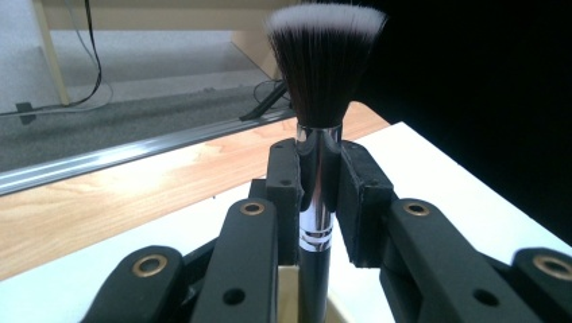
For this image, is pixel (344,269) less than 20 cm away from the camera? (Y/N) N
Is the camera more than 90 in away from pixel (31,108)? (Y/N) N
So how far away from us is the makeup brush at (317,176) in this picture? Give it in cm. 9.3
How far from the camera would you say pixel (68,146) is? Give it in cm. 117.8
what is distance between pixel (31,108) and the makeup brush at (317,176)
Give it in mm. 1638
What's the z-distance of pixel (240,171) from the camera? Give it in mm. 388
